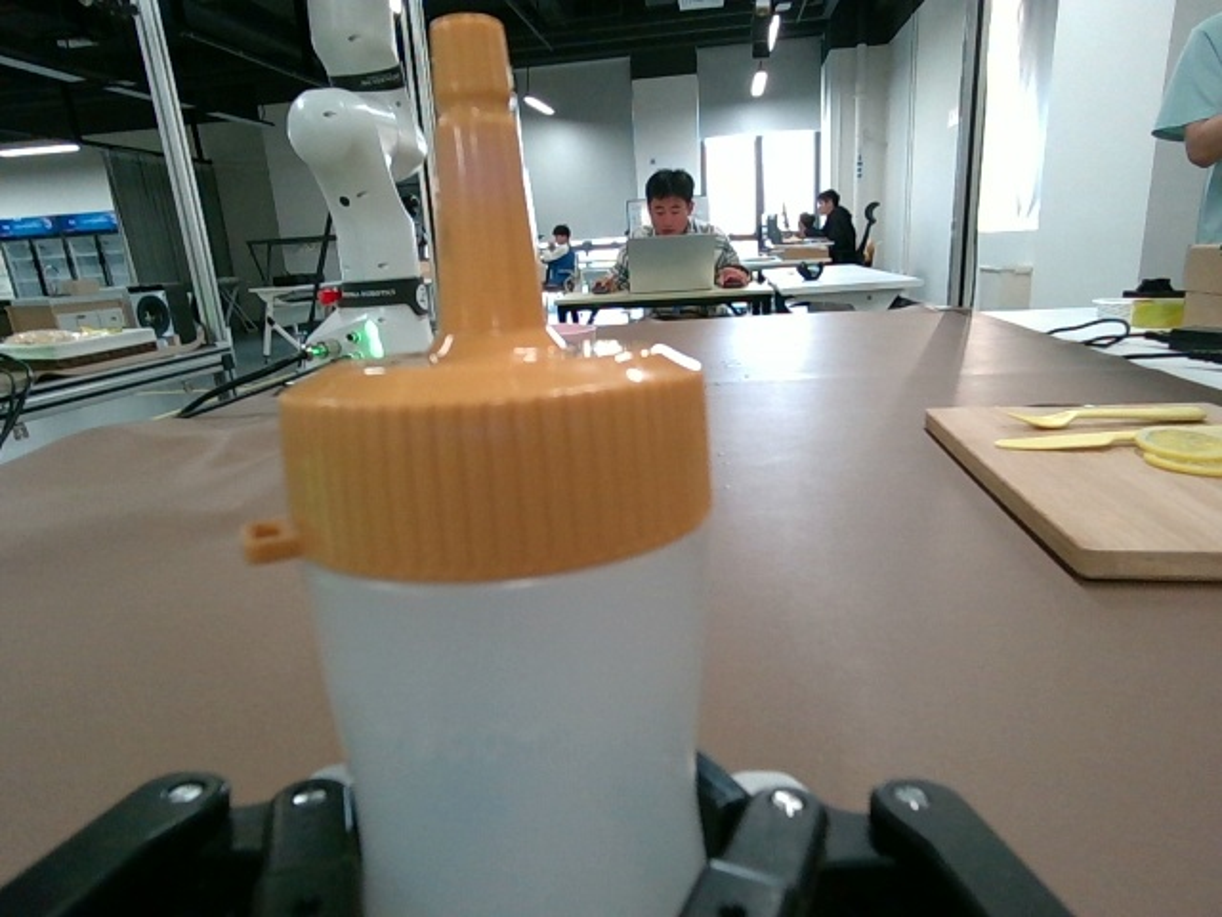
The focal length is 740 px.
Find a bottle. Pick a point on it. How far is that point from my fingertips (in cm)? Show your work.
Where the fingertips would meet: pixel (567, 730), depth ≈ 16.4 cm
Bottle: pixel (495, 480), depth ≈ 8.0 cm
Forward = object depth − fingertip depth = 8.0 − 16.4 = -8.4 cm
Right of the fingertips ≈ -0.2 cm
Down from the fingertips ≈ -5.8 cm
Distance = √(forward² + right² + down²) = √((-8.4)² + (-0.2)² + (-5.8)²) = 10.2 cm
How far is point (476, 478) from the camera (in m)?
0.080
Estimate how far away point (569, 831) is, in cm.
9.0
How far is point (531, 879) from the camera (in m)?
0.090
